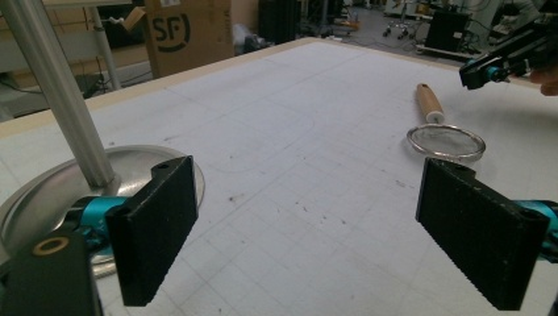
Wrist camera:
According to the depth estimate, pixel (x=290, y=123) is 13.8 inches from the camera.
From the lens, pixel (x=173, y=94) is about 16.2 inches away.
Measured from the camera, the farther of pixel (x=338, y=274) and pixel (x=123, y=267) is pixel (x=338, y=274).
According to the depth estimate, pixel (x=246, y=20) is 100.8 inches from the camera.
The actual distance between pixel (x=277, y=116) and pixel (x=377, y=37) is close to 126.0 inches.
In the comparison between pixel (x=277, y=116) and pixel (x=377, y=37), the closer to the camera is pixel (x=277, y=116).
